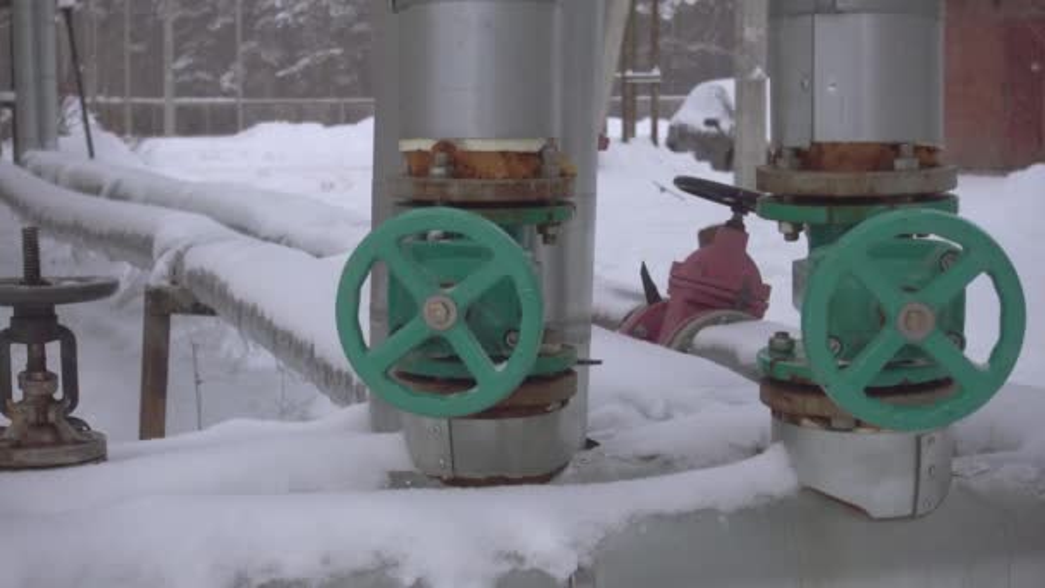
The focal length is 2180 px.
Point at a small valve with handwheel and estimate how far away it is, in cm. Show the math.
Position in the image: (449, 317)
Edge pixels: (368, 236), (545, 401)
Size in the image = √((545 - 368)² + (401 - 236)²) = 242 px
Actual size ≈ 26.2 cm
Distance = focal length × actual size / size in the image = 2180 × 26.2 / 242 = 236.0 cm
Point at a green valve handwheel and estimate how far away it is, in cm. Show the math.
Position in the image: (913, 320)
Edge pixels: (824, 387), (1002, 251)
Size in the image = √((1002 - 824)² + (387 - 251)²) = 224 px
Actual size ≈ 23.9 cm
Distance = focal length × actual size / size in the image = 2180 × 23.9 / 224 = 232.6 cm
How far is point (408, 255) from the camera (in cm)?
236.1
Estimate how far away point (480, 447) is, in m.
2.488
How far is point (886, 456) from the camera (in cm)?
245.9
